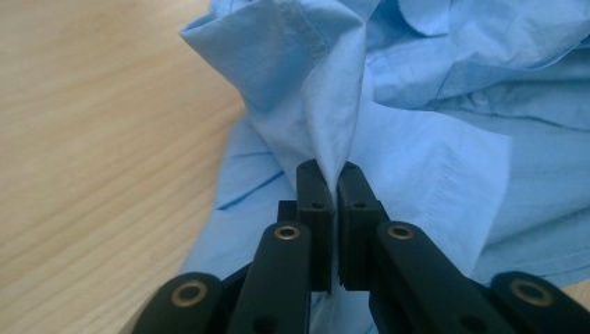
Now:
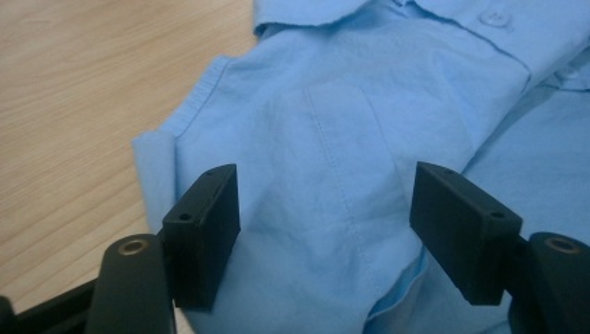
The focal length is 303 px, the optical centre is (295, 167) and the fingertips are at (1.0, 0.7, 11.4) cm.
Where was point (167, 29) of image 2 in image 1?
[129, 63]
